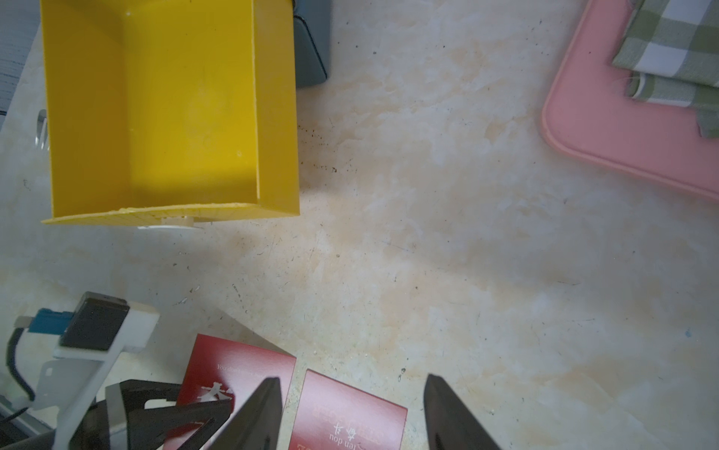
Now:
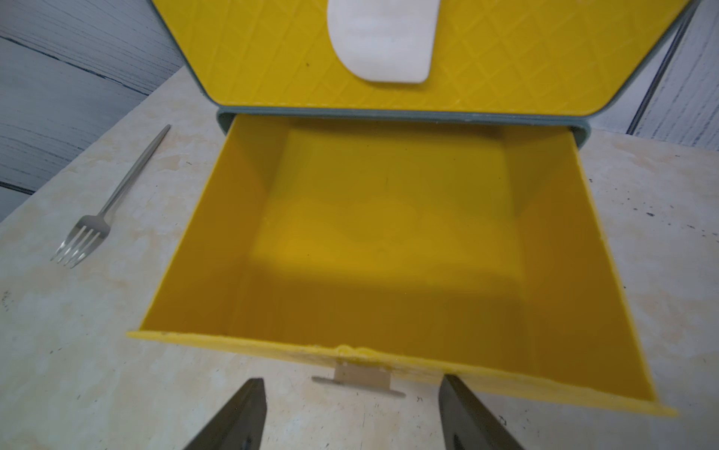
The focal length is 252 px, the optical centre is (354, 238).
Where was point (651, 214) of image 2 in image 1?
out of view
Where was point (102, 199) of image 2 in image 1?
hidden
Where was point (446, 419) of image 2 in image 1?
on the gripper
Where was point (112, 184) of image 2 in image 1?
hidden
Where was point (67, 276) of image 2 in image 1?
hidden
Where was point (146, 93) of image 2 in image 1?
out of view
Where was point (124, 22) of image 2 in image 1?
out of view
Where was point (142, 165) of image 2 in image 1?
hidden
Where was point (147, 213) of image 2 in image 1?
hidden
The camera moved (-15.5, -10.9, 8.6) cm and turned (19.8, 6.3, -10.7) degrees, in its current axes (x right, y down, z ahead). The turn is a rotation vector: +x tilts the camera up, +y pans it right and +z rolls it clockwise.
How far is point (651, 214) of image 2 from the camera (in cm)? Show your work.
Same point in image 1: out of view, so can't triangulate
Depth ≈ 25.6 cm
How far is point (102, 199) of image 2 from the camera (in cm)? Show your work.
Same point in image 1: hidden, so can't triangulate
Depth ≈ 33.0 cm
